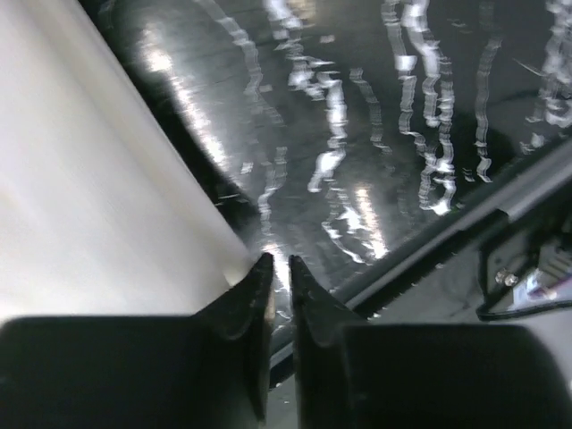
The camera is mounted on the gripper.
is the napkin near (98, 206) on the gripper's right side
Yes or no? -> No.
